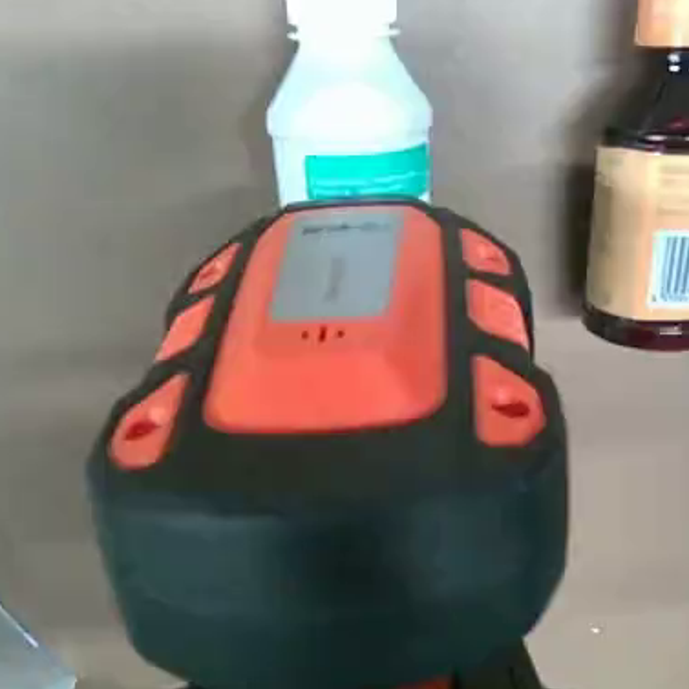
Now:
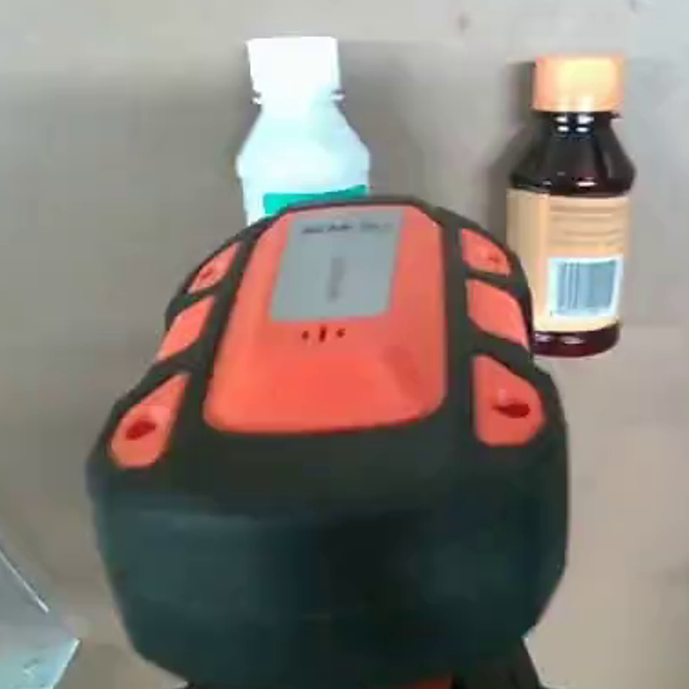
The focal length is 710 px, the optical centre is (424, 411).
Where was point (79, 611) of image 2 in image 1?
[75, 644]
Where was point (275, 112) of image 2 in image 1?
[315, 52]
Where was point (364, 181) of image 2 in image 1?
[425, 140]
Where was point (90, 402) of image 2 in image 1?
[83, 415]
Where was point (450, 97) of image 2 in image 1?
[520, 36]
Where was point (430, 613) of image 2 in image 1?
on the gripper
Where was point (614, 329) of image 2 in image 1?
out of view
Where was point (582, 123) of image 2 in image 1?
out of view
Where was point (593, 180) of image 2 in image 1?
out of view
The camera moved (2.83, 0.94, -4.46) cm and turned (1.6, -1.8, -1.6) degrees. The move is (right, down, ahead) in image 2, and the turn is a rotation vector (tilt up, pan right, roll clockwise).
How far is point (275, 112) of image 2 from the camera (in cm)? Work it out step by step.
Same point in image 1: (315, 52)
Lens distortion: small
Without the rotation = (315, 52) rotated by (-1.6, 1.8, 1.6) degrees = (349, 75)
Disparity in x = 349 − 275 = 74 px
Pixels from centre = 349 − 424 = -75 px
Depth = (focal length × move right − pixels from centre × move ahead) / disparity = (710 × 2.83 − (-75) × (-4.46)) / 74 = (2009.3 − 334.5) / 74 = 1674.8 / 74 = 22.6 cm
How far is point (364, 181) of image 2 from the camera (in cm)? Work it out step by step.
Same point in image 1: (425, 140)
Lens distortion: small
Without the rotation = (425, 140) rotated by (-1.6, 1.8, 1.6) degrees = (454, 163)
Disparity in x = 454 − 364 = 90 px
Pixels from centre = 454 − 424 = 30 px
Depth = (focal length × move right − pixels from centre × move ahead) / disparity = (710 × 2.83 − 30 × (-4.46)) / 90 = (2009.3 − (-133.8)) / 90 = 2143.1 / 90 = 23.8 cm
